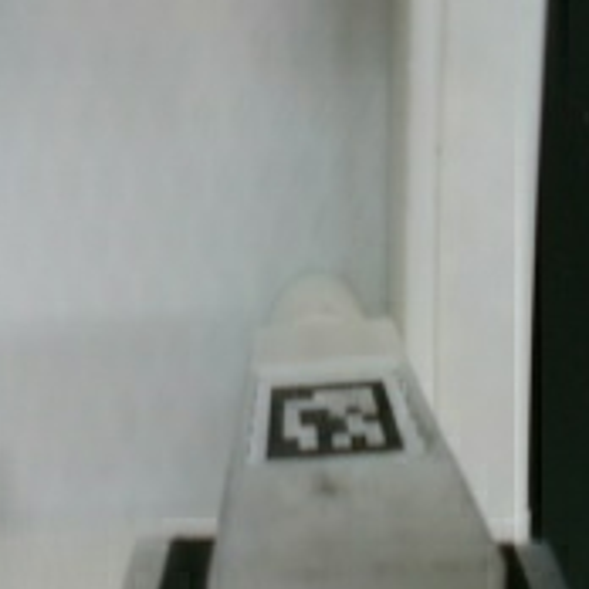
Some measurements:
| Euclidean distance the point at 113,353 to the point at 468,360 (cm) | 9.3 |
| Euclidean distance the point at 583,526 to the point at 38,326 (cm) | 15.7 |
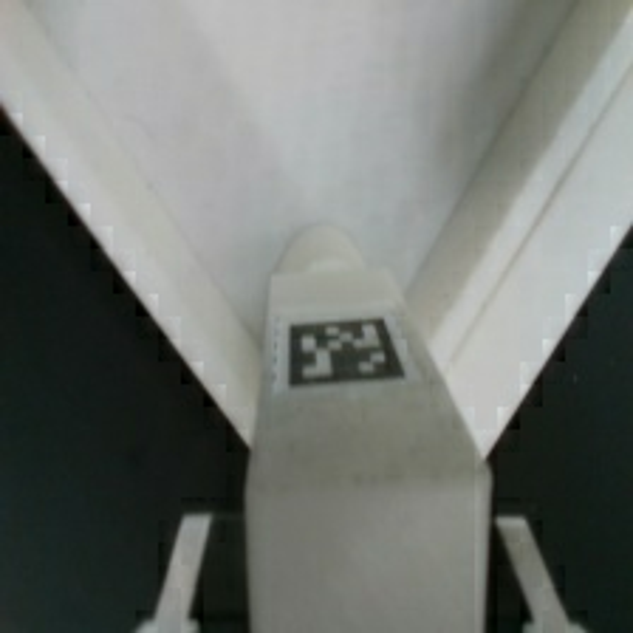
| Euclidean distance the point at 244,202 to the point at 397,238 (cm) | 5.1 |
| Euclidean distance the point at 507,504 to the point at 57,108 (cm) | 16.6 |
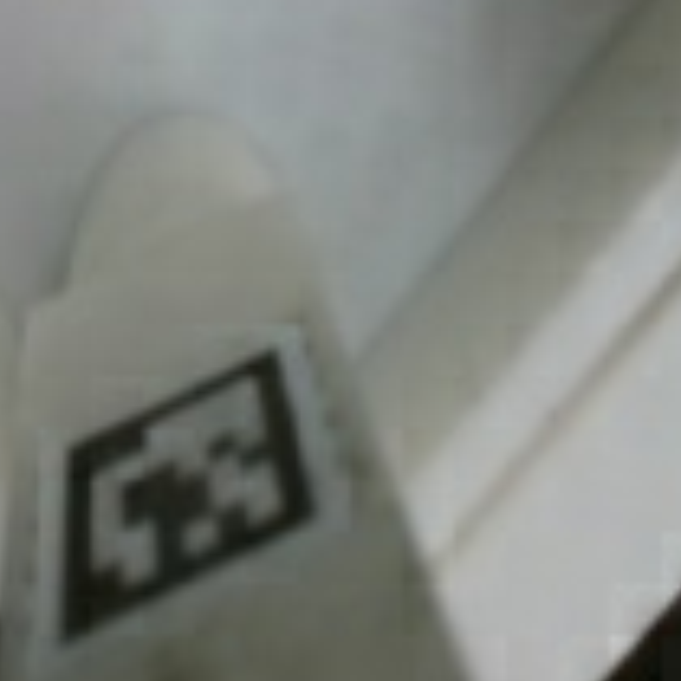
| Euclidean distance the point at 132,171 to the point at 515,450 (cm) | 5.4 |
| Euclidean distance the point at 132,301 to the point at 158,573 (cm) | 3.0 |
